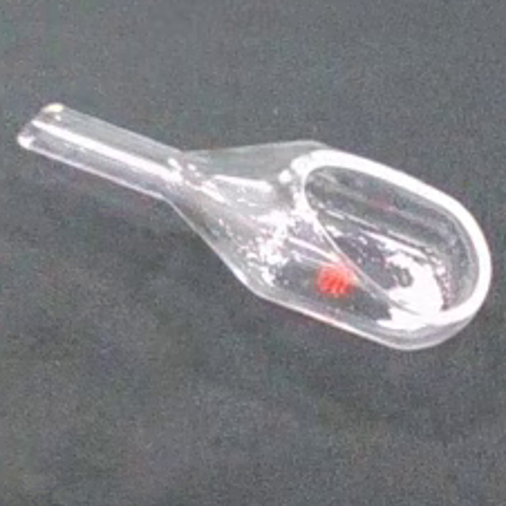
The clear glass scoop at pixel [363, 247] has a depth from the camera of 301 millimeters.
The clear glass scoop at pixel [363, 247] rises 27 millimeters from the tabletop.
